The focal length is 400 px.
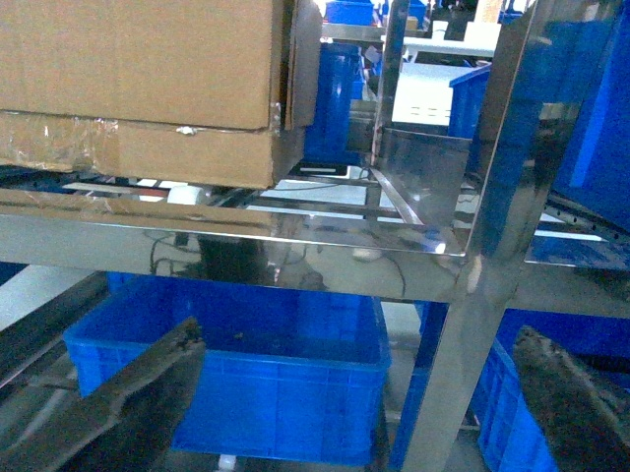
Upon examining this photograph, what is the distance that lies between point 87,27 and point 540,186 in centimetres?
31.9

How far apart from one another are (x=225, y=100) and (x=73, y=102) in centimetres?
11.9

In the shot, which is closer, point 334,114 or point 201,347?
point 201,347

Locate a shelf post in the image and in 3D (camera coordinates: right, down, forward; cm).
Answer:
(491, 246), at (10.3, 0.2, 23.8)

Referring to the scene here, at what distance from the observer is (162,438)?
0.08 meters

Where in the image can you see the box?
(138,69)

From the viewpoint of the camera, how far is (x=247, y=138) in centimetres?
30.2

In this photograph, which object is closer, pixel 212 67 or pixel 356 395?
pixel 212 67

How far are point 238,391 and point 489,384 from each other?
1.158 ft

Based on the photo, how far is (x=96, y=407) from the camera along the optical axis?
6.9 centimetres

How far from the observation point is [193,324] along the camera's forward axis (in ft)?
0.33

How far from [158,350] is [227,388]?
18.48 inches

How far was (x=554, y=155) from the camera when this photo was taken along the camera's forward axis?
0.21 meters

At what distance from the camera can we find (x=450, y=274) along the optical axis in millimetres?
248

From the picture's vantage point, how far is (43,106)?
0.30 m

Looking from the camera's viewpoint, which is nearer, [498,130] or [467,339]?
[498,130]

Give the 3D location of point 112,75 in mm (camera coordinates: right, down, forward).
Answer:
(-153, -124, 291)

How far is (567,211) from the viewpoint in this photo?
0.39 metres

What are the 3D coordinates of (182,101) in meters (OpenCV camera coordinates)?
(-0.102, -0.105, 0.294)
